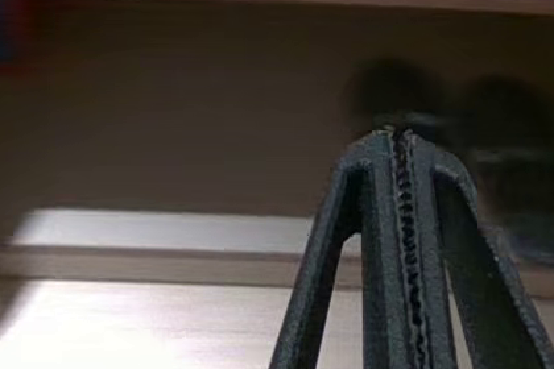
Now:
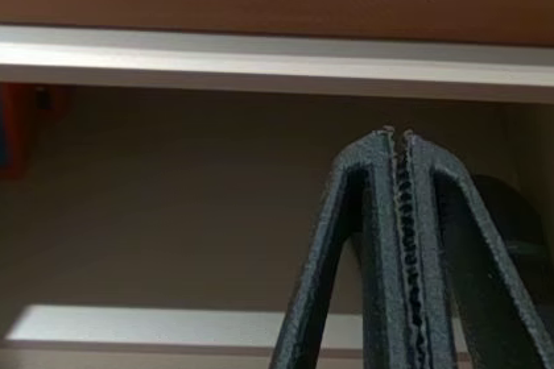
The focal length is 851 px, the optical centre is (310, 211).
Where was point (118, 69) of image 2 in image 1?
out of view
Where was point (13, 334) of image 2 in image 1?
[22, 238]
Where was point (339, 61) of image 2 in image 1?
out of view
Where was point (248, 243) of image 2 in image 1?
[258, 146]
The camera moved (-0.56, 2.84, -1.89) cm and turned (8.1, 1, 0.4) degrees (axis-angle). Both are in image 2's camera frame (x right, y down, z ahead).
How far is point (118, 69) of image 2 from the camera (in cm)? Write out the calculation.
Match in image 1: out of view, so can't triangulate
Depth by eye ≈ 69.4 cm
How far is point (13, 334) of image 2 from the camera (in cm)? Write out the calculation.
Match in image 1: (22, 238)
Lens distortion: small
With the camera's turn undone = (22, 238) rotated by (-8.1, -1, -0.4) degrees = (2, 362)
Parallax in y = 362 − 334 = 28 px
Pixels from centre = 362 − 211 = 151 px
Depth = (focal length × move down − pixels from centre × move ahead) / parallax = (851 × 2.84 − 151 × (-1.89)) / 28 = (2416.84 − (-285.39)) / 28 = 2702.23 / 28 = 96.5 cm
